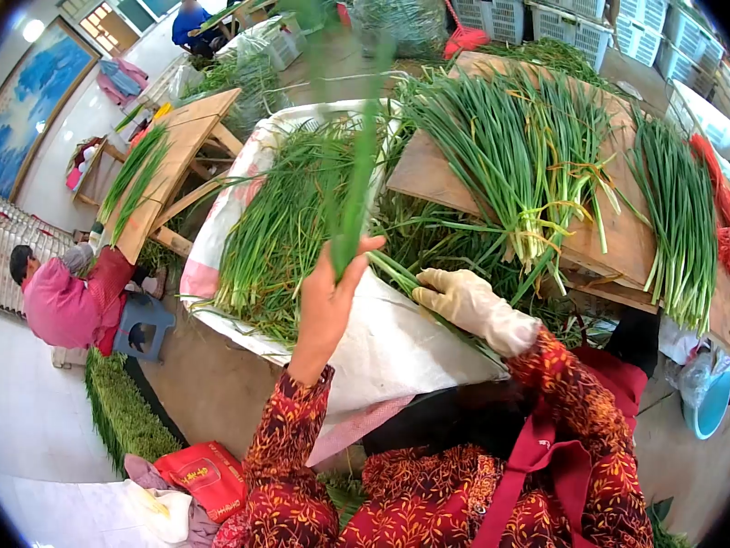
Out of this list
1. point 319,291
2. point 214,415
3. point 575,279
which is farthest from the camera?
point 214,415

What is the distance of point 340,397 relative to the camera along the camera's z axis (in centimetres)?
37.0

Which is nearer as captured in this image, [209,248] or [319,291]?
[319,291]

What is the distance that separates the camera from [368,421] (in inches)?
14.27

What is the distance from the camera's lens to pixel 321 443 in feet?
1.26

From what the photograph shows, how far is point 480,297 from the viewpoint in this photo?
282mm

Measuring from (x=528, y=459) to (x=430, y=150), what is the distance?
0.45m

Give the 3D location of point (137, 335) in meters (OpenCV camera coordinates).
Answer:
(-1.329, 0.362, 1.208)

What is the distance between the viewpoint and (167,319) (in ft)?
3.63

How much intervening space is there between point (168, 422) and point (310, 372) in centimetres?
138.3

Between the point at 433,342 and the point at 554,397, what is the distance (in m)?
0.19

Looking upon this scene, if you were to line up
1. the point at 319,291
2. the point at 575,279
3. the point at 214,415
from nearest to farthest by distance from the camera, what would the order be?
the point at 319,291
the point at 575,279
the point at 214,415

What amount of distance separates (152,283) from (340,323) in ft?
4.56

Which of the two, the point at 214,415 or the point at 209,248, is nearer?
the point at 209,248

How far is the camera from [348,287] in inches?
10.85

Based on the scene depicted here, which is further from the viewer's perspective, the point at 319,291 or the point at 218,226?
the point at 218,226

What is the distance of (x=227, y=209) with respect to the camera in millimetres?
722

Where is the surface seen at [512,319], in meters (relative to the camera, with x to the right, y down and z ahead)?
(0.158, 0.048, 0.267)

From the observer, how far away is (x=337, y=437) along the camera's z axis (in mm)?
370

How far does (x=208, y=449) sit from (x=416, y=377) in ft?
2.97

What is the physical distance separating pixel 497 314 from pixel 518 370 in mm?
69

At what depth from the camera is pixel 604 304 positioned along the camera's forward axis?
59.1cm

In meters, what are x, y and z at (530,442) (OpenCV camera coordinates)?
(0.176, 0.179, 0.218)
